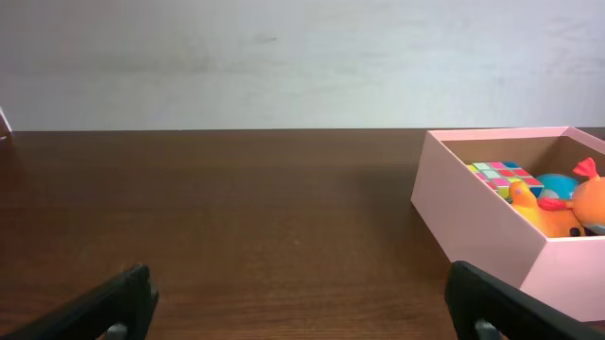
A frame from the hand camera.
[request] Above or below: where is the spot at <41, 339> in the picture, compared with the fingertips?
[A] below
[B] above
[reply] A
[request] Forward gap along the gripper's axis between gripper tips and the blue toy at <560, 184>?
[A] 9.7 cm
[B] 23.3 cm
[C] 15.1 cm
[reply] B
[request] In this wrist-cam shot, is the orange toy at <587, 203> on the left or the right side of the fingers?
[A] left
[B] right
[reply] B
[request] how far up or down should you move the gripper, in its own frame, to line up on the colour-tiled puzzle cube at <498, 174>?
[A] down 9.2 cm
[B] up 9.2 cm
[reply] A
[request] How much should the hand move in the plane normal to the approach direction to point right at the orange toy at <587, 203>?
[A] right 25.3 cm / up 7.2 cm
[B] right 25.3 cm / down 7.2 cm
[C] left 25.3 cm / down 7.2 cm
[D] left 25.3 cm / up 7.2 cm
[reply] B
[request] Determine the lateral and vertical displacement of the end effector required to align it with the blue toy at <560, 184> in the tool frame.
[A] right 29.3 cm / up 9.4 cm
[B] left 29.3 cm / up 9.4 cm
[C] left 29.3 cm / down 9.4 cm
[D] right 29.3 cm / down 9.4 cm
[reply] D
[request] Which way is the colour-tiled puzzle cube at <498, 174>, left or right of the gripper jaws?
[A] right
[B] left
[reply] A
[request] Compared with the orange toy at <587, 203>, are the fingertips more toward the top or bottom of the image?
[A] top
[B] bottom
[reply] B
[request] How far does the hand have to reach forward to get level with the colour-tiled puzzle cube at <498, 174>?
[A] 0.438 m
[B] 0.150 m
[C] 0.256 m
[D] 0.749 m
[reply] C
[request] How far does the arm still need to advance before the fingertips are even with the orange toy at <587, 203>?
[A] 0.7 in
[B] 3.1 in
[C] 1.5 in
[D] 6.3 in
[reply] D
